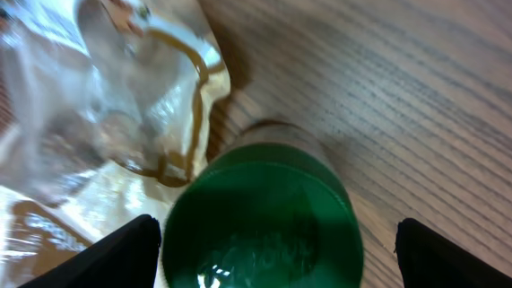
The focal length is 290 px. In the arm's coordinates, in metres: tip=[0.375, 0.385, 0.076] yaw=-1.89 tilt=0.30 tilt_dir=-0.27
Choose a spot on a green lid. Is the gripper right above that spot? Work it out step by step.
Green lid: at (262, 228)
Going straight down, the gripper lands at: (283, 232)
Offset right in the picture ~ -0.006 m
Offset up in the picture ~ 0.005 m
Picture right, in the arm's axes = (cos(yaw), sin(yaw)) = (cos(-1.89), sin(-1.89)) = (-0.314, -0.949)
Picture up, in the arm's axes = (-sin(yaw), cos(yaw)) = (0.949, -0.314)
Move = offset right * picture right + offset up * picture up = -0.006 * (-0.314, -0.949) + 0.005 * (0.949, -0.314) = (0.007, 0.004) m
New position = tip + move = (0.375, 0.385) + (0.007, 0.004) = (0.382, 0.389) m
Length of the move = sqrt(0.007**2 + 0.004**2) = 0.008 m
Lined up (within 0.02 m)? 0.008 < 0.02, so yes
